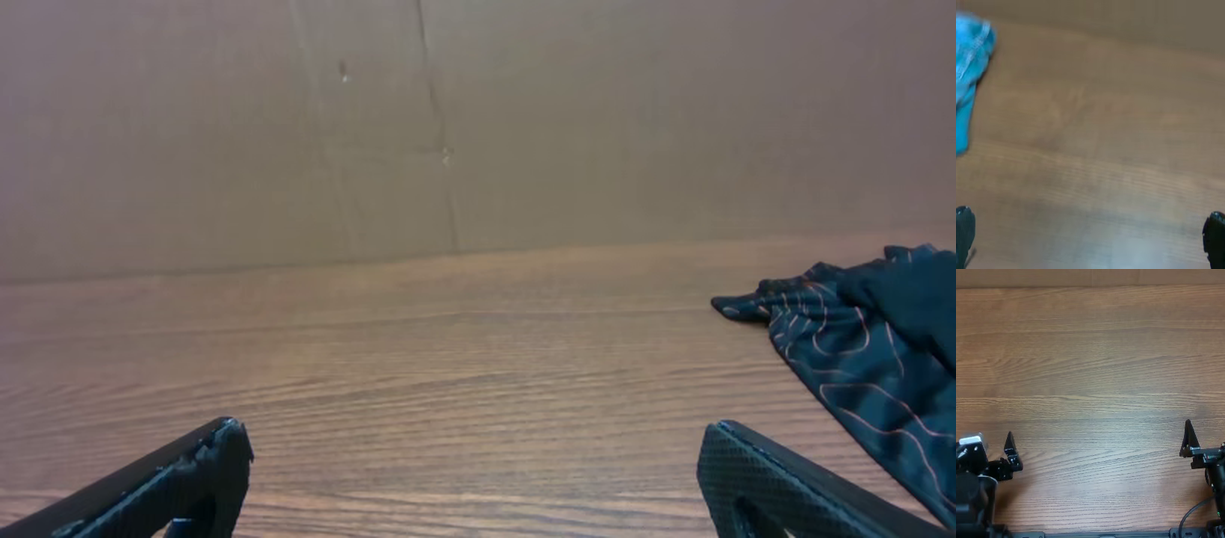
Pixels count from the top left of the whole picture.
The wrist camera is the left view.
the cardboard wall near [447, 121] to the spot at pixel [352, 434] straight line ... 36.9 cm
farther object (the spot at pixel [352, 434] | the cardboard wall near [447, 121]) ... The cardboard wall near [447, 121]
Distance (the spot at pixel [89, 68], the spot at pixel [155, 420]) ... 46.3 cm
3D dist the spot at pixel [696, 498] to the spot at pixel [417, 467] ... 17.5 cm
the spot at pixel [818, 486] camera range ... 6.5 cm
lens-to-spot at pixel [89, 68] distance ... 58.9 cm
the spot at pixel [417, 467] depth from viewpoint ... 32.9 cm
